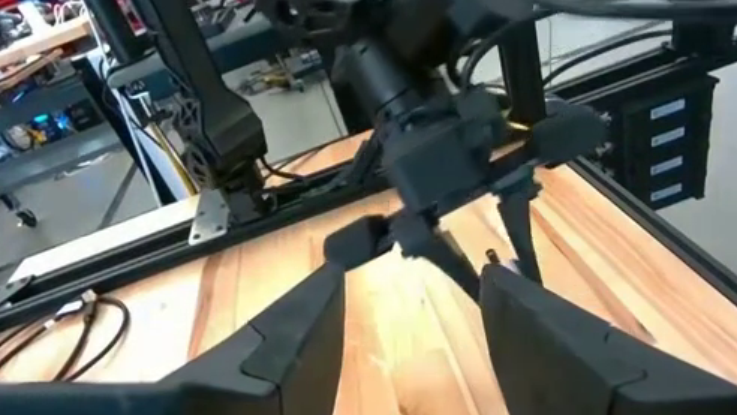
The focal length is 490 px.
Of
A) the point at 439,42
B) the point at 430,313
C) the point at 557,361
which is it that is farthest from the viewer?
the point at 430,313

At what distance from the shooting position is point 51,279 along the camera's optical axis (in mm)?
648

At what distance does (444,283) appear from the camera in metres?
0.44

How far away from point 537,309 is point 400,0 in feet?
0.74

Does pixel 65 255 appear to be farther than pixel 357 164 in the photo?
Yes

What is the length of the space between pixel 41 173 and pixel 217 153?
3193 mm

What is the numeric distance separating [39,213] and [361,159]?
11.192 feet

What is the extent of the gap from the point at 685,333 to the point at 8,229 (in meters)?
3.81

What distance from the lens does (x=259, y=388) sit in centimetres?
5.6

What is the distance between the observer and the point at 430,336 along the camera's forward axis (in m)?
0.40

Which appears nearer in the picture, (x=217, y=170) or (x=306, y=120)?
(x=217, y=170)

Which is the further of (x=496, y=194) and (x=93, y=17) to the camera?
(x=93, y=17)

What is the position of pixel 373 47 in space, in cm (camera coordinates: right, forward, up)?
(0.3, 28.9, 9.6)

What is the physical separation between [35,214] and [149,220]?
10.241 feet

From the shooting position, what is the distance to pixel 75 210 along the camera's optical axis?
3076 millimetres

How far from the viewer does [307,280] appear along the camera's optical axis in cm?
9.6

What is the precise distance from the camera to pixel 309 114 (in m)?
3.04

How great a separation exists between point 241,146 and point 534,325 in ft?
1.75

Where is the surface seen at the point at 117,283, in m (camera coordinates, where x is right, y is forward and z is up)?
(-0.314, 0.606, -0.095)

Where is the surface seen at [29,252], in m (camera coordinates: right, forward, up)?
(-1.959, 2.784, -0.259)

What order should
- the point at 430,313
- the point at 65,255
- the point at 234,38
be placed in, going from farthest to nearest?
the point at 234,38 → the point at 65,255 → the point at 430,313

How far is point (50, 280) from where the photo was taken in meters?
0.65

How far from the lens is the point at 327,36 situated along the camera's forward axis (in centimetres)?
29.4
